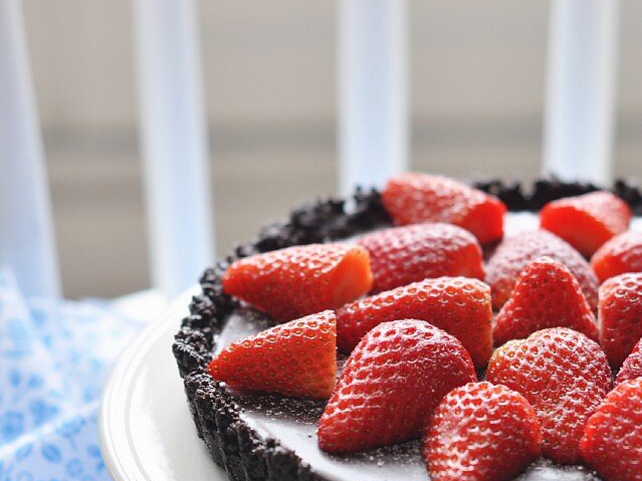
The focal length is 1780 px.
Checking: how far is the whole strawberry at (392, 387) from my camera right now in cm? Answer in a sentence. The whole strawberry at (392, 387) sits 40.3 centimetres from the camera.
The point at (457, 420) and the whole strawberry at (392, 387): distance in cm? Answer in a sentence. The segment joining the point at (457, 420) and the whole strawberry at (392, 387) has a length of 1.8 centimetres.
Say how far the point at (266, 412) is from the point at (448, 291). [cm] Answer in a sentence. Taking depth into account, the point at (266, 412) and the point at (448, 291) are 5.4 centimetres apart.
the depth at the point at (266, 412) in cm? Answer in a sentence. From the viewpoint of this photo, the point at (266, 412) is 42.2 centimetres away.
I want to know how far the point at (448, 291) is from the camera. [cm] Answer in a sentence. From where the picture was taken, the point at (448, 291) is about 43.4 centimetres away.
Tell me the distance from the viewpoint to the point at (457, 420). [cm] Answer in a sentence. Looking through the camera, the point at (457, 420) is about 39.5 centimetres away.
